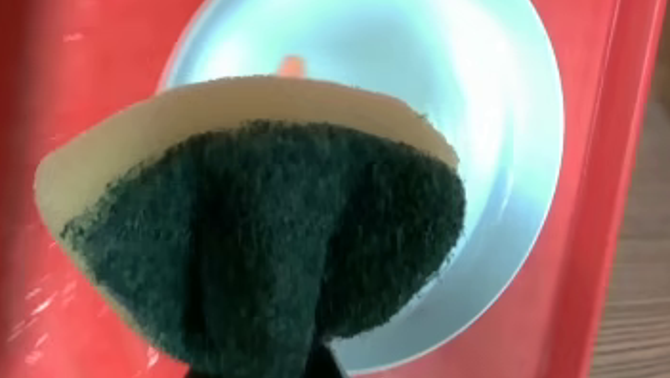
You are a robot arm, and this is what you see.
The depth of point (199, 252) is 7.6 centimetres.
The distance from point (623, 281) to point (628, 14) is 14.8 centimetres.
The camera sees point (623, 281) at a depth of 36.8 centimetres.
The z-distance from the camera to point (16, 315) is 22.7 centimetres.
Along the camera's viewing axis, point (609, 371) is 38.0 centimetres out.
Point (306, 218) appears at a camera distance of 7.6 centimetres.
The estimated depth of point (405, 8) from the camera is 26.3 centimetres.
